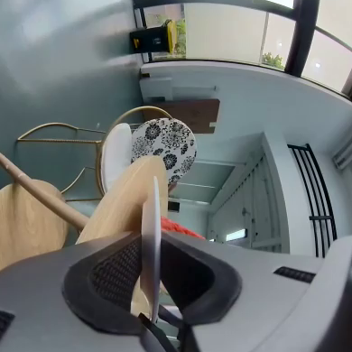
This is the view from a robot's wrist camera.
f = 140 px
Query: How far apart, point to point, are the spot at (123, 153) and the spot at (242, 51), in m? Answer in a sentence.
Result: It comes to 2.36 m.
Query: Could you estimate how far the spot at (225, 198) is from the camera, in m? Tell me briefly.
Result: 4.76 m from the camera.
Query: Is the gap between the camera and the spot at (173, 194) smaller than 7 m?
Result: Yep
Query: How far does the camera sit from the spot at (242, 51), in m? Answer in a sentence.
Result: It's roughly 1.53 m from the lens.
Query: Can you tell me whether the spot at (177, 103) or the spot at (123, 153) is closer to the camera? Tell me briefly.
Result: The spot at (123, 153), by the look of it.
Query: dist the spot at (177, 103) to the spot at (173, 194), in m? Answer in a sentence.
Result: My estimate is 3.89 m.
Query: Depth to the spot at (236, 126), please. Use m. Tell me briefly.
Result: Somewhere near 2.37 m.
